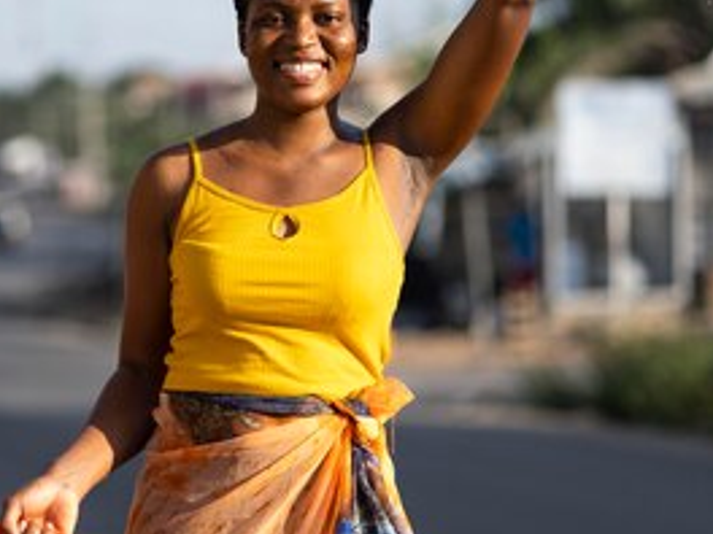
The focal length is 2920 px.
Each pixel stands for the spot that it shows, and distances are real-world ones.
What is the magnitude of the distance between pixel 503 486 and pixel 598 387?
639 cm

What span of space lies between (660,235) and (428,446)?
19883mm

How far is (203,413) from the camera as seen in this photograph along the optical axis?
4.31 m

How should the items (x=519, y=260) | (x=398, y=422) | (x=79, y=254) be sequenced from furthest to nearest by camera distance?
(x=79, y=254), (x=519, y=260), (x=398, y=422)

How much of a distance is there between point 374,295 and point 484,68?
40 cm

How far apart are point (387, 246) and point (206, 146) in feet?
1.13

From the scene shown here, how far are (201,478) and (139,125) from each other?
74378 mm

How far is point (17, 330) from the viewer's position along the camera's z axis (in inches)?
1624

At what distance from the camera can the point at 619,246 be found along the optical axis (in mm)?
35116

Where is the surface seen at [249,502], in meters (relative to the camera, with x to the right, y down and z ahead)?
(-0.16, 0.35, 4.28)

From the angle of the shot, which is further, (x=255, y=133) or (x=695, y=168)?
(x=695, y=168)

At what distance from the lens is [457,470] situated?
16.0 meters

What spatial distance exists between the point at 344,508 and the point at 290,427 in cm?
15

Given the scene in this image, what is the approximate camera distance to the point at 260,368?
4.26 meters

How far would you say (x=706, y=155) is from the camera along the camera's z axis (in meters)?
36.0

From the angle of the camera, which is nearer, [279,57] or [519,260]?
[279,57]

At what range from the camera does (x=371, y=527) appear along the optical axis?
14.1 ft

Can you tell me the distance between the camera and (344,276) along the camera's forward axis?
425 centimetres

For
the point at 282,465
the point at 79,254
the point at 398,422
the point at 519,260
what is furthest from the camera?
the point at 79,254

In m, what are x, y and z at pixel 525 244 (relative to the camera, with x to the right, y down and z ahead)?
(2.03, -0.28, 35.45)

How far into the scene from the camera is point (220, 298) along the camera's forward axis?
4.27 metres

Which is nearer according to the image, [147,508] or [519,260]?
[147,508]

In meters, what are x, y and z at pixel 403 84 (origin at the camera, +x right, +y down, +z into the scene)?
(0.76, -2.95, 47.29)
